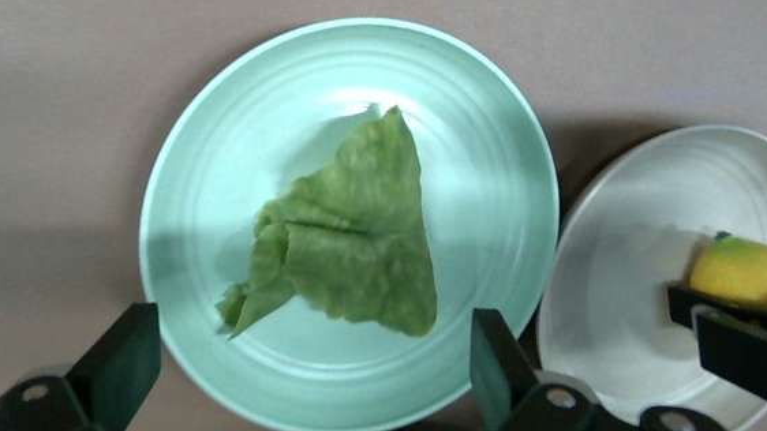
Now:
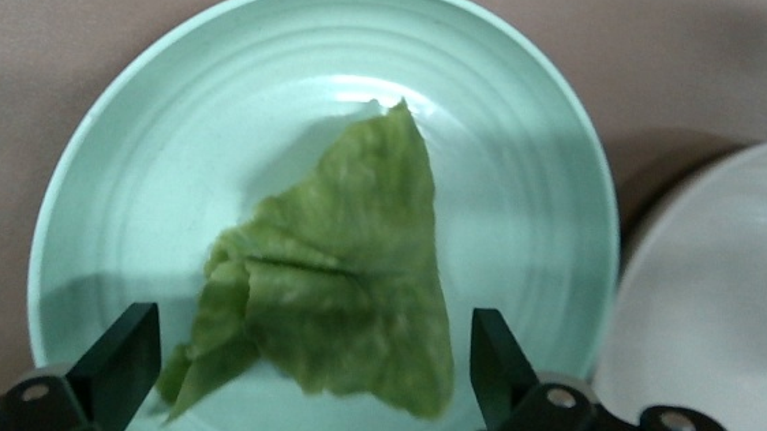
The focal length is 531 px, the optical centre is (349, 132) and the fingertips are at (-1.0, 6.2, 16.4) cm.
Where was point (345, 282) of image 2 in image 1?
[356, 238]
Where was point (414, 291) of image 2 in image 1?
[406, 244]
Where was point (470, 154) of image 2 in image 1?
[448, 141]
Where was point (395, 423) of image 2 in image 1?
[393, 340]
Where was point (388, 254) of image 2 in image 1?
[386, 217]
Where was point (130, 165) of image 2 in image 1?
[200, 156]
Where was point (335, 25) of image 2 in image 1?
[345, 50]
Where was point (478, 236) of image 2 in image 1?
[454, 202]
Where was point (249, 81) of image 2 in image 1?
[283, 92]
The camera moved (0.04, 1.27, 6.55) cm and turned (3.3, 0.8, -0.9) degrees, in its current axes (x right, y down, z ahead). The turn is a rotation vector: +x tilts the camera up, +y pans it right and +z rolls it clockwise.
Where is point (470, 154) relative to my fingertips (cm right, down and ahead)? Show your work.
In image 1: (448, 141)
Lens distortion: small
Without the rotation = (448, 141) rotated by (-3.3, -0.8, 0.9) degrees = (440, 173)
Shift in x = 440 - 470 = -30 px
Pixels from centre = 440 - 349 = 91 px
Depth = (focal length · move right - pixels from centre · move ahead) / shift = (531 · 0.04 - 91 · 6.55) / (-30) = (21.24 - 596.05) / (-30) = -574.81 / (-30) = 19.2 cm
Right of the camera = (x - centre x) · depth / focal length = (470 - 349) · 19.2 / 531 = 4.4 cm
Down from the camera = (y - centre y) · depth / focal length = (154 - 132) · 19.2 / 531 = 0.8 cm
Offset = (right, down, depth) - fingertips = (4.4, 0.8, 19.2) - (-1.0, 6.2, 16.4) = (5.4, -5.4, 2.8) cm
Between the fingers? no
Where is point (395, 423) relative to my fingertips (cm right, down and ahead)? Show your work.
In image 1: (393, 340)
Lens distortion: small
Without the rotation = (393, 340) rotated by (-3.3, -0.8, 0.9) degrees = (383, 377)
Shift in y = 377 - 423 = -46 px
Pixels from centre = 377 - 132 = 245 px
Depth = (focal length · move down - pixels from centre · move ahead) / shift = (531 · 1.27 - 245 · 6.55) / (-46) = (674.37 - 1604.75) / (-46) = -930.38 / (-46) = 20.2 cm
Right of the camera = (x - centre x) · depth / focal length = (395 - 349) · 20.2 / 531 = 1.7 cm
Down from the camera = (y - centre y) · depth / focal length = (423 - 132) · 20.2 / 531 = 11.1 cm
Offset = (right, down, depth) - fingertips = (1.7, 11.1, 20.2) - (-1.0, 6.2, 16.4) = (2.7, 4.9, 3.8) cm
Between the fingers? no
